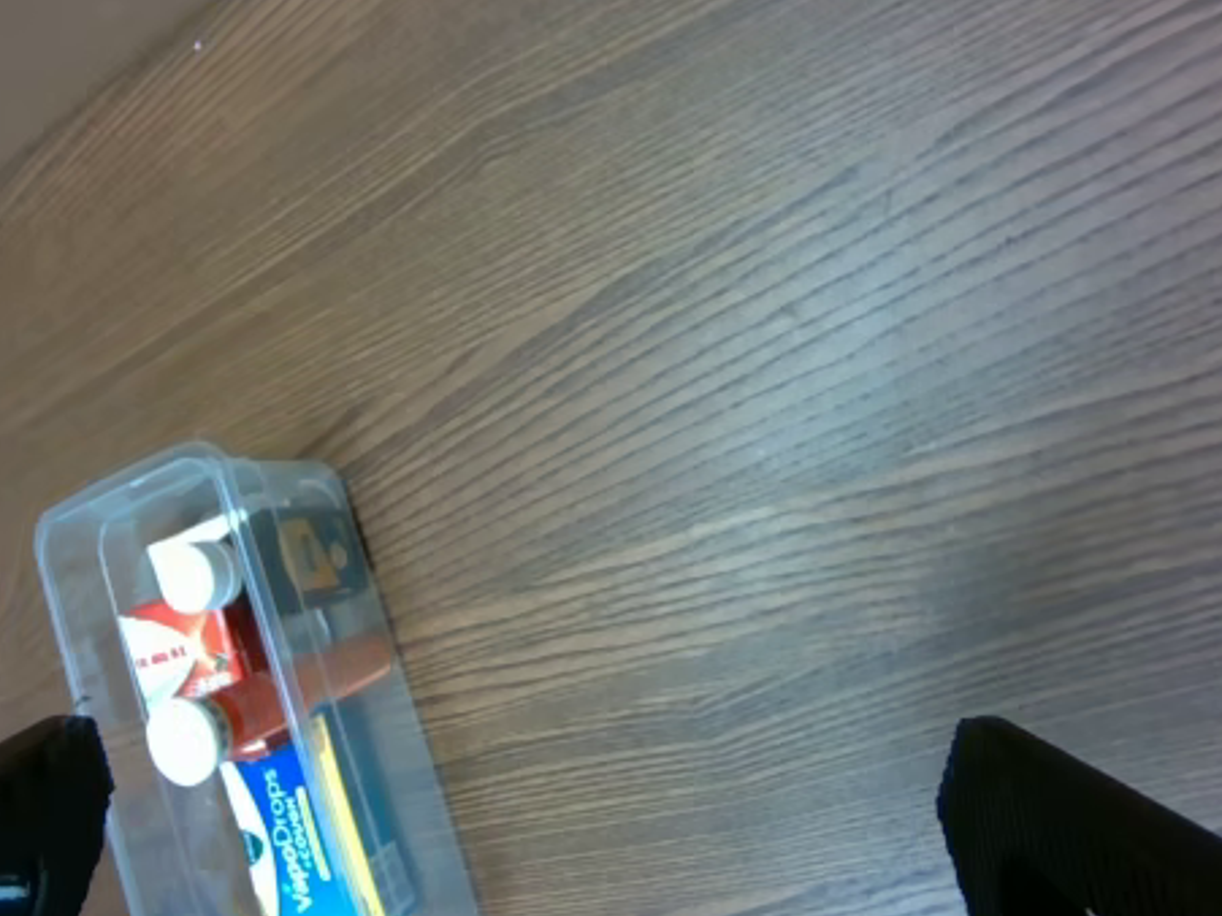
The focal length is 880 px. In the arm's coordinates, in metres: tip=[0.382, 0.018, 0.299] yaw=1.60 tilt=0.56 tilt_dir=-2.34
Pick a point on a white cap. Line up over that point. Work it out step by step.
White cap: at (185, 733)
Going straight down, the gripper lands at: (807, 501)
Gap right in the picture ~ -0.284 m
Gap up in the picture ~ -0.122 m
Picture right, in the arm's axes = (cos(yaw), sin(yaw)) = (cos(1.60), sin(1.60)) = (-0.029, 1.000)
Picture up, in the arm's axes = (-sin(yaw), cos(yaw)) = (-1.000, -0.029)
Move = gap right * picture right + gap up * picture up = -0.284 * (-0.029, 1.000) + (-0.122) * (-1.000, -0.029) = (0.130, -0.280) m
Goal = tip + move = (0.382, 0.018) + (0.130, -0.280) = (0.512, -0.262) m
Length of the move = sqrt(0.130**2 + (-0.280)**2) = 0.309 m
Already lined up (within 0.02 m)? 0.309 >= 0.02, so no
